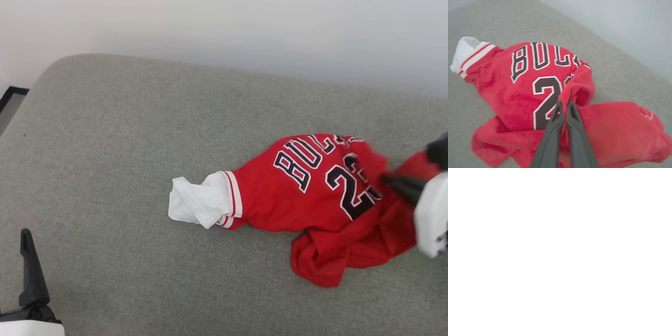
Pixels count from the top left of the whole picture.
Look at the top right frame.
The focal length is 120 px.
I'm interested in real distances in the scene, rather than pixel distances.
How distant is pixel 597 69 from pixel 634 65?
11.6cm

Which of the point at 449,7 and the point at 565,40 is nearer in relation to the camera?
the point at 565,40

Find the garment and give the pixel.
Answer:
(544, 93)

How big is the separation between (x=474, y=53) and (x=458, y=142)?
15.9 centimetres

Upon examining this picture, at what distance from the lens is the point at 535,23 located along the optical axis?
359 mm

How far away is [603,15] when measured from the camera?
1.292ft

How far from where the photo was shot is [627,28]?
14.54 inches

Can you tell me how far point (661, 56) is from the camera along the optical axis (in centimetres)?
35.7

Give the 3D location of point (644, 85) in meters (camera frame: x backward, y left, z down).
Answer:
(-0.271, -0.203, 0.003)

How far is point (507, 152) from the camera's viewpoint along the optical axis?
17.2 centimetres

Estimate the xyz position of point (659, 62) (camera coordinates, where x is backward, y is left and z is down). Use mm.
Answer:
(-372, -331, -73)

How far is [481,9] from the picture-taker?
39.1 centimetres

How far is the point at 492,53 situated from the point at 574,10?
37.0 centimetres

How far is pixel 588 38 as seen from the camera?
344 mm

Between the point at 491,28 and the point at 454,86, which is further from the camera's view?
the point at 491,28

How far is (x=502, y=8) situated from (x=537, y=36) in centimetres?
20.0

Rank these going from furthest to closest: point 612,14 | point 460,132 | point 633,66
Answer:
point 612,14
point 633,66
point 460,132

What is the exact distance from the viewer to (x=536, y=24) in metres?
0.36
